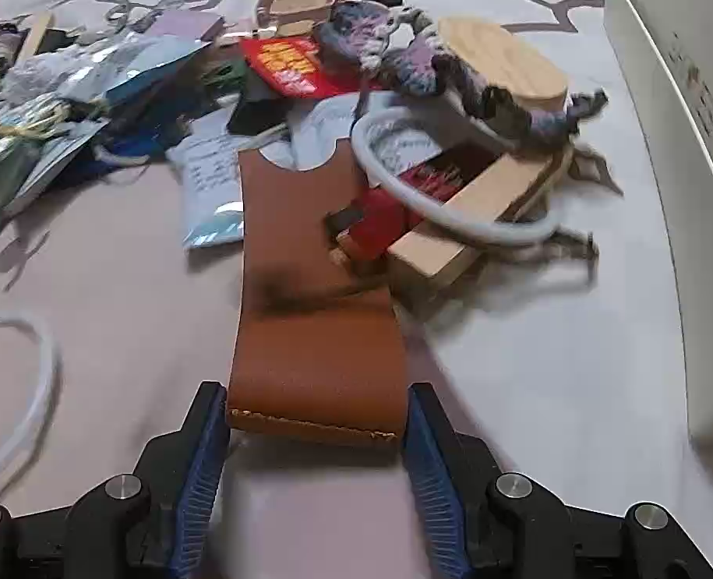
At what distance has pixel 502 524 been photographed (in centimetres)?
7.5

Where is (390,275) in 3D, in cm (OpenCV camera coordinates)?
(1.1, -0.4, 14.8)

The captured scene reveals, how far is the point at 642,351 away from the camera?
0.138 metres

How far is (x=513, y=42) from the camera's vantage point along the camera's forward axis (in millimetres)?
213

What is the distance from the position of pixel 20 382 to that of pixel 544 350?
0.183 m

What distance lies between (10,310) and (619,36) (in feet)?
1.193

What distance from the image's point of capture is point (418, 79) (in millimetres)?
185

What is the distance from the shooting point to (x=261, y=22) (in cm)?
25.1

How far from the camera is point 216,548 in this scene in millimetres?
111

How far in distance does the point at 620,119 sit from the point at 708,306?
13.0 cm

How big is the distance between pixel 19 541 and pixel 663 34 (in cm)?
27.8

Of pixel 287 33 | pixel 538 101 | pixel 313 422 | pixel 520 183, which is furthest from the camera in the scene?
pixel 287 33

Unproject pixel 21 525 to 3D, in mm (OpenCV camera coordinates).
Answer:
(-60, 44, 64)

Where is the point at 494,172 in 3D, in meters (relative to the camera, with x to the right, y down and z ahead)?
(0.050, -0.041, 0.163)

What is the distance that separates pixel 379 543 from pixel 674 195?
0.166 meters

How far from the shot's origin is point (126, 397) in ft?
0.463

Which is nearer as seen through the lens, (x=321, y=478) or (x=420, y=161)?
(x=321, y=478)

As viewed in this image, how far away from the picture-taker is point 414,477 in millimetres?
113

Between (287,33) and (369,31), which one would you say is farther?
(287,33)

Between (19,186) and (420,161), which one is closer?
(420,161)

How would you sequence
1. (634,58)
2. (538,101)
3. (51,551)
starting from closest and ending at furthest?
(51,551)
(538,101)
(634,58)

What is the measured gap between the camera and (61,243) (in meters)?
0.189

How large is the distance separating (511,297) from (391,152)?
69 millimetres
